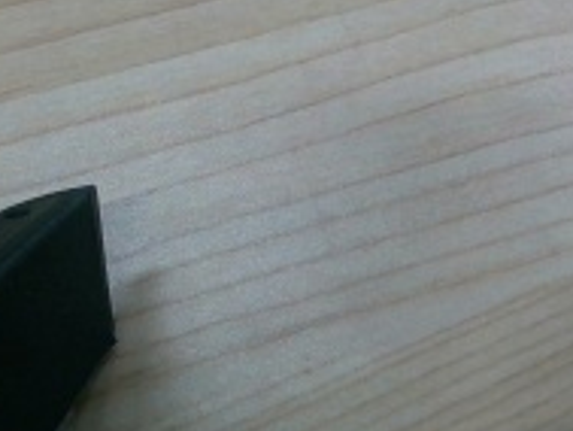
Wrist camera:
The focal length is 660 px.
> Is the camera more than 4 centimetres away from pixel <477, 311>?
yes
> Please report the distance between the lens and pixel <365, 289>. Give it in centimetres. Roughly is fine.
10 centimetres
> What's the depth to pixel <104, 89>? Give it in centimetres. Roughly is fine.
12 centimetres
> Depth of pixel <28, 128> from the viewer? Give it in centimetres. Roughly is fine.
12 centimetres
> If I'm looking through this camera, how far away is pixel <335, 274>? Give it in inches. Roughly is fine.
4 inches
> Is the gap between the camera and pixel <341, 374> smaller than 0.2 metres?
yes
